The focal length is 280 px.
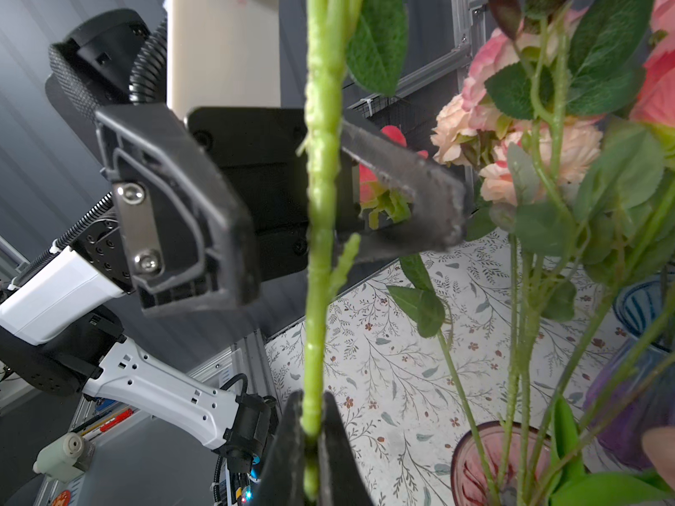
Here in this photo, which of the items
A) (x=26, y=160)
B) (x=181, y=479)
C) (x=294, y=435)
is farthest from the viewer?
(x=181, y=479)

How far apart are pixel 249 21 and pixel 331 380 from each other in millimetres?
582

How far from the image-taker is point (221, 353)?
0.741 metres

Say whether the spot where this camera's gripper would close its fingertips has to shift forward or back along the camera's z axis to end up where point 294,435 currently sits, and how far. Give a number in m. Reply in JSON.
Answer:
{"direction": "back", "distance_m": 0.022}

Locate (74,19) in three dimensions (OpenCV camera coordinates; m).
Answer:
(-0.400, -0.334, 0.388)

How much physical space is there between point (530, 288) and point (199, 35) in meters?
0.233

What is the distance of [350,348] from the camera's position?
2.060 ft

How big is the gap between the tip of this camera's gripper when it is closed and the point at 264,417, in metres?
0.419

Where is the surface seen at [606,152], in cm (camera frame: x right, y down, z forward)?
(15.2, -5.4, 17.6)

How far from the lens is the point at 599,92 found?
0.169 metres

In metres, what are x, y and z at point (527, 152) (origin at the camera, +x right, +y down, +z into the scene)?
(0.117, -0.059, 0.186)

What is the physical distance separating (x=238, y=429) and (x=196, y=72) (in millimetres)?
442

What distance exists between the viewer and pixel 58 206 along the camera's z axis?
469mm

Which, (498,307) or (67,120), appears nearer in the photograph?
(67,120)

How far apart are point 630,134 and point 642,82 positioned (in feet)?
0.088

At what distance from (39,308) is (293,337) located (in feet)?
1.660

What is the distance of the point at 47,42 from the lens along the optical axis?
1.262ft

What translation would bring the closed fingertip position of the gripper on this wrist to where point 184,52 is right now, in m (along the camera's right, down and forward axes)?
(-0.046, -0.117, 0.002)

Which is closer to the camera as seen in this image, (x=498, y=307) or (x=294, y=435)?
(x=294, y=435)

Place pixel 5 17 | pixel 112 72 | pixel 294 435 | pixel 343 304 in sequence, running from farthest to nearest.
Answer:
pixel 343 304
pixel 5 17
pixel 112 72
pixel 294 435

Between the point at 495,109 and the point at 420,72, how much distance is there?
547 mm

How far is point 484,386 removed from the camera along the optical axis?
0.496 metres

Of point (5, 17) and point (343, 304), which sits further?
point (343, 304)

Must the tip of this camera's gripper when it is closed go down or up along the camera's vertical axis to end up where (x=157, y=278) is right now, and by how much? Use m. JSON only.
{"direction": "up", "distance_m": 0.041}

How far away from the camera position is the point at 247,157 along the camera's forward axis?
11.0 centimetres

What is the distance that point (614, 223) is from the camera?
18.5 centimetres

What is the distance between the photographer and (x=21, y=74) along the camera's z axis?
1.265ft
